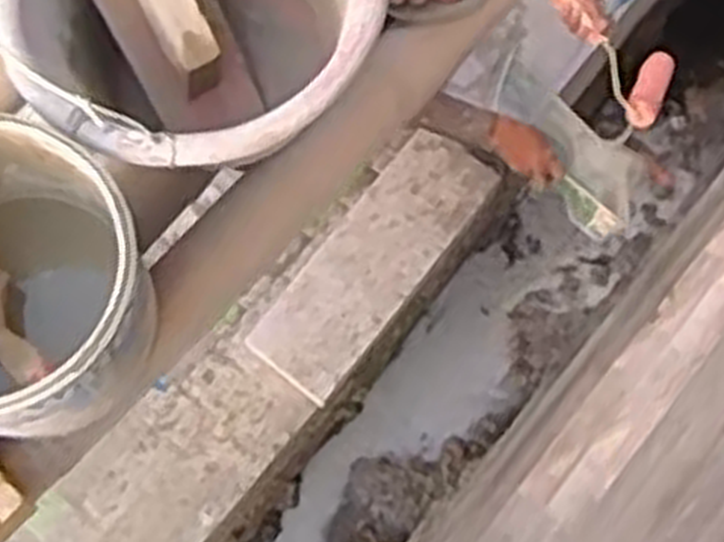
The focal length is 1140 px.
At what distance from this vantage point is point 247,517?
2.261 m

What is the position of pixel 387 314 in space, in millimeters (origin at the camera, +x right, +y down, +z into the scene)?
(43, 78, 2126)

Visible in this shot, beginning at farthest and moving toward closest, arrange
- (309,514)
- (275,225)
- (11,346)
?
(309,514)
(275,225)
(11,346)

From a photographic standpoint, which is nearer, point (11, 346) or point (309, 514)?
point (11, 346)

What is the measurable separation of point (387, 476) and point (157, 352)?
5.556 feet

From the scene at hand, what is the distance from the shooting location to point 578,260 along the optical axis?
2562 mm

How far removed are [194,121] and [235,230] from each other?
0.089 meters

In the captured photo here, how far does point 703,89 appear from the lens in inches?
104.31

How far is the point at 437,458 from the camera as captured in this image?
8.049 feet

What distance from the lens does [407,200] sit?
2.151m

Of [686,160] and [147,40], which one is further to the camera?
[686,160]

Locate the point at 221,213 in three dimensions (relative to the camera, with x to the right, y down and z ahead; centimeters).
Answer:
(-10.9, -4.4, 86.6)

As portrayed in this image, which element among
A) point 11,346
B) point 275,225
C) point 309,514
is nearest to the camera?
point 11,346

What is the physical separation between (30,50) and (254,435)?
1.544m

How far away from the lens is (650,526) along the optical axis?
0.562 m

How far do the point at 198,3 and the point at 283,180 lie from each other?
0.503ft

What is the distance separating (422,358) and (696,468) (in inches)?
79.24

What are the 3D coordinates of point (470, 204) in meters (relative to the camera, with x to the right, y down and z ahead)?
(0.201, -0.128, 2.170)

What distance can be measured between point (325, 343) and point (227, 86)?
1.312m

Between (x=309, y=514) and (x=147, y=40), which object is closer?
(x=147, y=40)

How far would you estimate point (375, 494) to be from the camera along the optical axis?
244.2cm

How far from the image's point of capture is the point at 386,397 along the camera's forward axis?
253.9 cm

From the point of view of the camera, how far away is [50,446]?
2.605 ft
